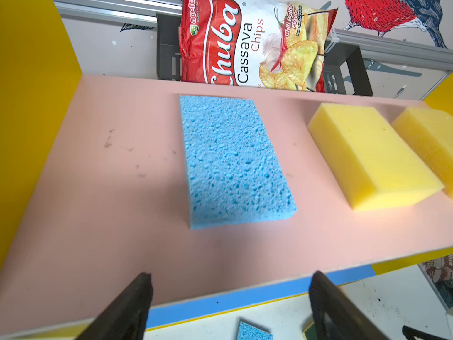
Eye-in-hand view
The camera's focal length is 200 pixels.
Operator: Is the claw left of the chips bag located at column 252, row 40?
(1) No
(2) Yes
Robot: 2
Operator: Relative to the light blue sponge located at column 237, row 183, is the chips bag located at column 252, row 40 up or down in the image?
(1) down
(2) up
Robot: 2
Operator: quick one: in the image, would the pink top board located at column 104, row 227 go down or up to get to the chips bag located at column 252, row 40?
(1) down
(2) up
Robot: 2
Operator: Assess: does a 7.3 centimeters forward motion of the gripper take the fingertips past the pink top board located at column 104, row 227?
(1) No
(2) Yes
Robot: 2
